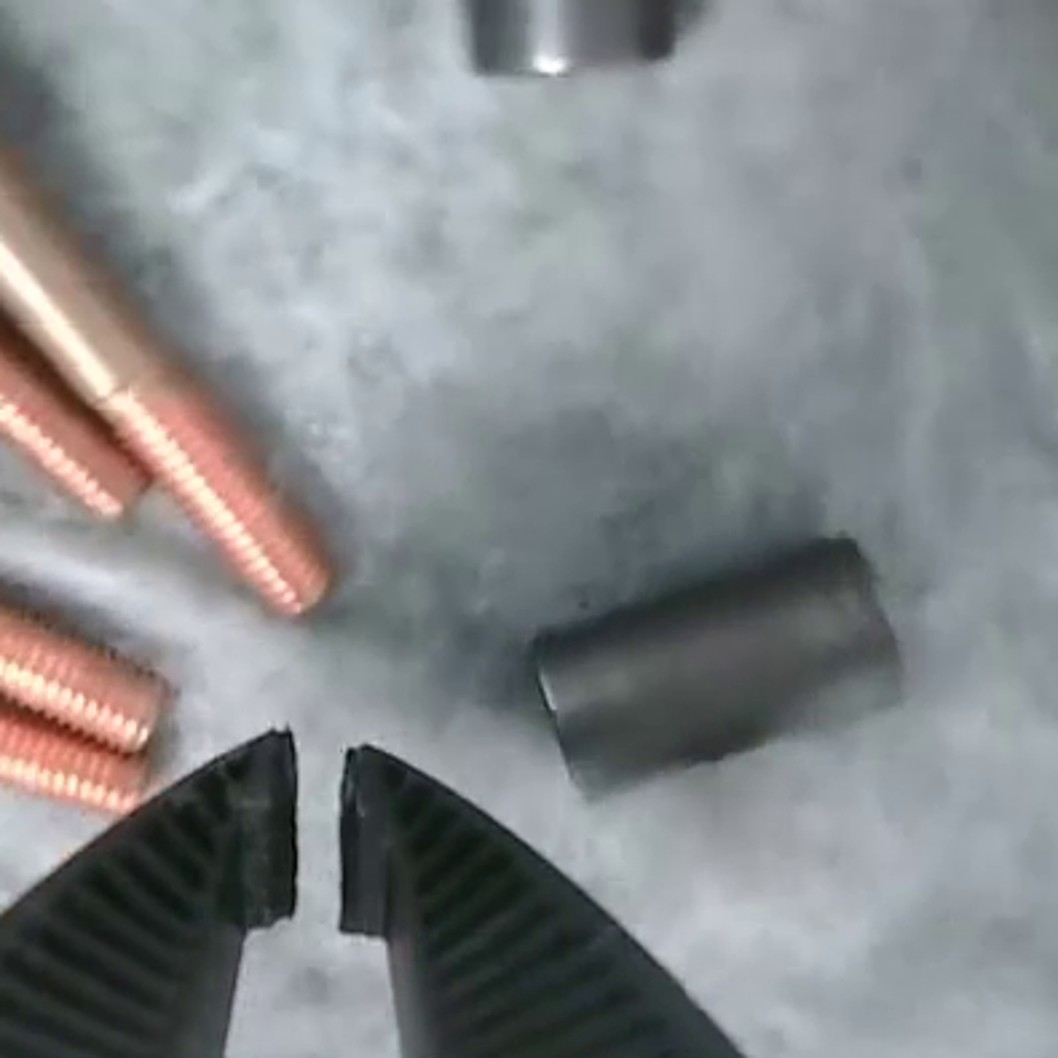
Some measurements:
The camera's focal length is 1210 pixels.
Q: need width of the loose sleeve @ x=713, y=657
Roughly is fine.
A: roughly 2cm
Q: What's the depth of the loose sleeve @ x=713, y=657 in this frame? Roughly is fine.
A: Its depth is about 13cm.
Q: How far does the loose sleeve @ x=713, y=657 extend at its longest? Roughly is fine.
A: I'd say 4cm.
